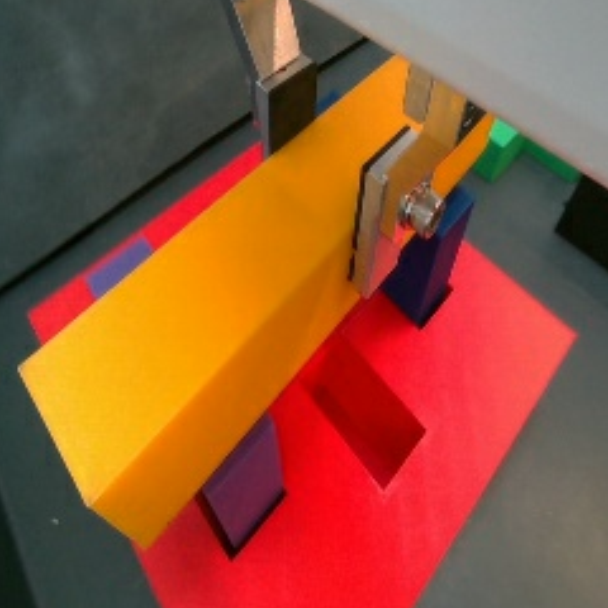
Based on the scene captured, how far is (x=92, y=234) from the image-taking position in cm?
34.4

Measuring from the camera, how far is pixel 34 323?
0.234 meters

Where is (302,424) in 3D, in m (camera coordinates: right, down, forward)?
(-0.001, 0.047, 0.204)

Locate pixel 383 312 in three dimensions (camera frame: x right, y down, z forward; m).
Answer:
(0.047, 0.004, 0.235)

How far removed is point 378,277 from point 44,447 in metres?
0.244

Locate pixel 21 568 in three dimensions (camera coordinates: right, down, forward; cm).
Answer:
(-16.1, 11.3, 22.2)

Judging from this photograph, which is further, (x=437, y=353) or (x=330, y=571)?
(x=437, y=353)

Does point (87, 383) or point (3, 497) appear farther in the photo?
point (3, 497)

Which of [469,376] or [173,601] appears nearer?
[173,601]

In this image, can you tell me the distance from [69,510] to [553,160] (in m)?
0.443

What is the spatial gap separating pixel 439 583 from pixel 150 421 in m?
0.193

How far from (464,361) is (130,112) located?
315 millimetres

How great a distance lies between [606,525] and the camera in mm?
230

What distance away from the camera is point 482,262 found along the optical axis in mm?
252

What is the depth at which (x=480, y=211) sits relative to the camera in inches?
13.75

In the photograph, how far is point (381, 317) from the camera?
0.234 m

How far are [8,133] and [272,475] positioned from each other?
300 millimetres

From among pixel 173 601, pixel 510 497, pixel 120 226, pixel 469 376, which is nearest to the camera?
pixel 173 601

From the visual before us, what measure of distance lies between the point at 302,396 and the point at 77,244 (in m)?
0.245

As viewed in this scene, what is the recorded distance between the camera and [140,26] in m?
0.349

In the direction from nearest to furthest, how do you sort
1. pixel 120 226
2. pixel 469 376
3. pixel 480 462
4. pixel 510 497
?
1. pixel 480 462
2. pixel 469 376
3. pixel 510 497
4. pixel 120 226

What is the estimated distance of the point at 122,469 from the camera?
0.087 m

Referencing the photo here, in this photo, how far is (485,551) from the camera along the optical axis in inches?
8.84
